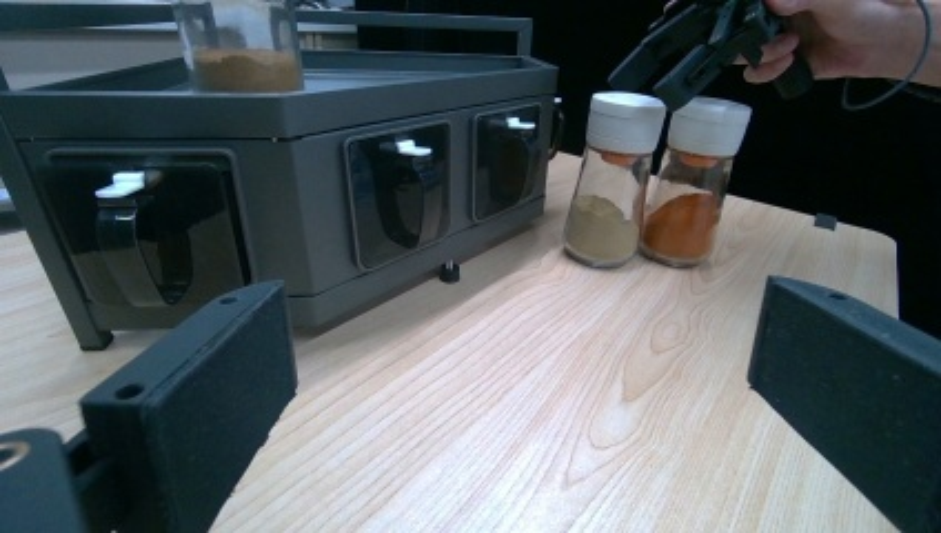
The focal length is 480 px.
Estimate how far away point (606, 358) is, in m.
0.325
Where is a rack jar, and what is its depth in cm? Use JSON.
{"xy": [238, 43], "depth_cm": 25.9}
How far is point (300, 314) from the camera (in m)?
0.308
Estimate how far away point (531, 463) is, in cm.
24.4
